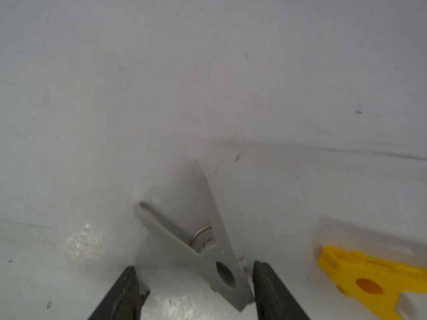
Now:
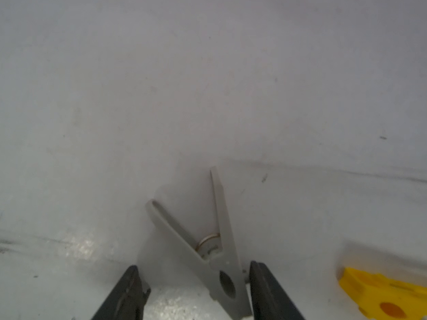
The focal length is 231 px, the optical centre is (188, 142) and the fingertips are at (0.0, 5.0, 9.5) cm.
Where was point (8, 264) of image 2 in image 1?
out of view
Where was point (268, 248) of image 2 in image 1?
[246, 230]
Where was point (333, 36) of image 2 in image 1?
[305, 9]
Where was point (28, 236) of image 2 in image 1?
[2, 221]
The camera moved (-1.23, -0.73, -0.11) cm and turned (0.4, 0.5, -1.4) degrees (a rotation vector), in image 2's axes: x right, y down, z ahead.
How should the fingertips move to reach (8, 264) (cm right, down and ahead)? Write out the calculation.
Same point in image 1: out of view, so can't triangulate
Depth ≈ 9.5 cm
Right of the camera ≈ -7.5 cm
Down from the camera ≈ 4.7 cm
From the fingertips = (right, down, depth) − fingertips = (-7.5, 4.7, 9.5) − (0.0, 5.0, 9.5) = (-7.5, -0.3, 0.0) cm
If I closed now, would that point be between the fingertips? no
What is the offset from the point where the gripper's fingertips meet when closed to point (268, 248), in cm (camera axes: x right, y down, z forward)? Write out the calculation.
Same point in image 1: (246, 230)
Lens distortion: small
Without the rotation = (246, 230) rotated by (-0.4, -0.5, 1.4) degrees = (242, 233)
Shift in x = 242 − 268 = -26 px
Pixels from centre = 242 − 188 = 54 px
Depth = (focal length × move right − pixels from centre × move ahead) / shift = (231 × (-1.23) − 54 × (-0.11)) / (-26) = (-284.13 − (-5.94)) / (-26) = -278.19 / (-26) = 10.7 cm
Right of the camera ≈ 3.7 cm
Down from the camera ≈ 4.6 cm
From the fingertips = (right, down, depth) − fingertips = (3.7, 4.6, 10.7) − (0.0, 5.0, 9.5) = (3.7, -0.4, 1.2) cm
If I closed now, would that point be between the fingertips? maybe
